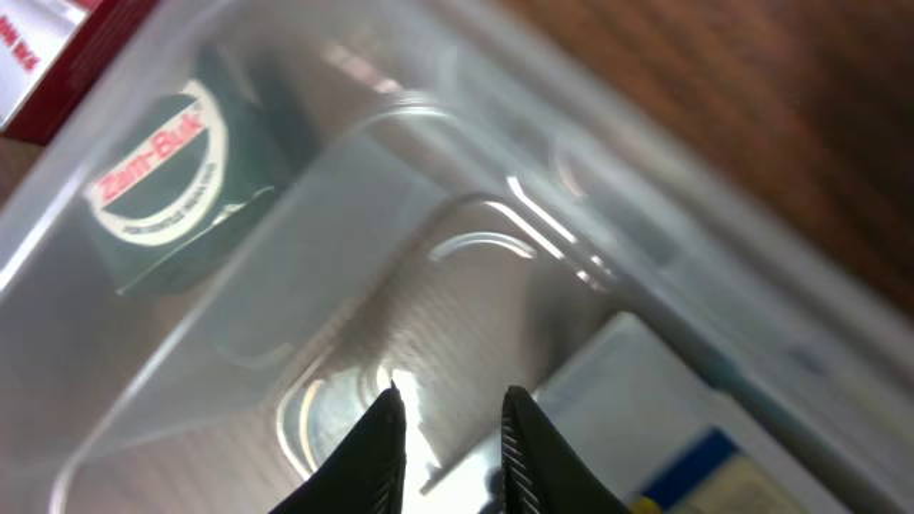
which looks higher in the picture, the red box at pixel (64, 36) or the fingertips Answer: The red box at pixel (64, 36)
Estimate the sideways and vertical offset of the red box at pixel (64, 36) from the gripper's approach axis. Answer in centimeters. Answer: left by 12.5, up by 7.4
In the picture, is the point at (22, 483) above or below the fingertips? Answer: Below
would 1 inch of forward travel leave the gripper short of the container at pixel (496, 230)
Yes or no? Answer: Yes
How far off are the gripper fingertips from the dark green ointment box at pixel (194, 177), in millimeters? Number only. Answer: 104
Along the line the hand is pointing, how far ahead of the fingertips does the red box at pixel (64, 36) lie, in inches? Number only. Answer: 3.6
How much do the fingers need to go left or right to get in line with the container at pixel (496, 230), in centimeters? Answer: right by 1.3
